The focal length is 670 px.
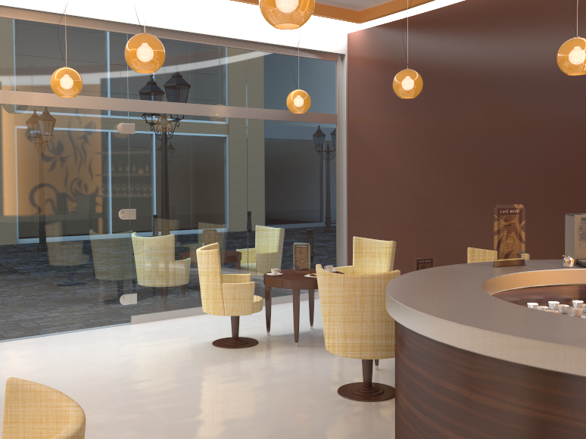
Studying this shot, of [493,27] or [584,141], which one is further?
[493,27]

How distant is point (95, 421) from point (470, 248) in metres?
3.81

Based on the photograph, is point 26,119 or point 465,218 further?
point 465,218

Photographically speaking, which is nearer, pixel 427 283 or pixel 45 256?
pixel 427 283

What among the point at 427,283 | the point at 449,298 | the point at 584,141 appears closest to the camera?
the point at 449,298

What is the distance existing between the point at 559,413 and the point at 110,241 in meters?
6.14

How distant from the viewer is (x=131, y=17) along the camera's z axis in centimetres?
767

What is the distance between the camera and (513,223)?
14.8 feet

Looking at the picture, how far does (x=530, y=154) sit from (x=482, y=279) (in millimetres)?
3651

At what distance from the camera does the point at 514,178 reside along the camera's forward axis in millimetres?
7325

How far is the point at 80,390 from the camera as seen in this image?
5437 mm

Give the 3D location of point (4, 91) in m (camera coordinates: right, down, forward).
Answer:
(-3.01, -1.34, 6.96)

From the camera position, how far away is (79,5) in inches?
288

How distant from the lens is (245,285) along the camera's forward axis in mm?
6636

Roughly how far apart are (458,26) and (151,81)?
12.2ft

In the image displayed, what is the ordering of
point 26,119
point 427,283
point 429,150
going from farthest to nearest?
1. point 429,150
2. point 26,119
3. point 427,283

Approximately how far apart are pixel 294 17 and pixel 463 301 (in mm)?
1668

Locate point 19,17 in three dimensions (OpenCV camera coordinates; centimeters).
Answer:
(-288, -213, 702)

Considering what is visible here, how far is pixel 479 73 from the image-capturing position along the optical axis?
771 centimetres

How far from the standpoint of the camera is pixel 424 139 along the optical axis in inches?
335

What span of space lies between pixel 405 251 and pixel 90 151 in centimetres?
416

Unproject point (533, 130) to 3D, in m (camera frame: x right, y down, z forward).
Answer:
(2.54, -0.94, 7.06)

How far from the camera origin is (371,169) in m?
9.33
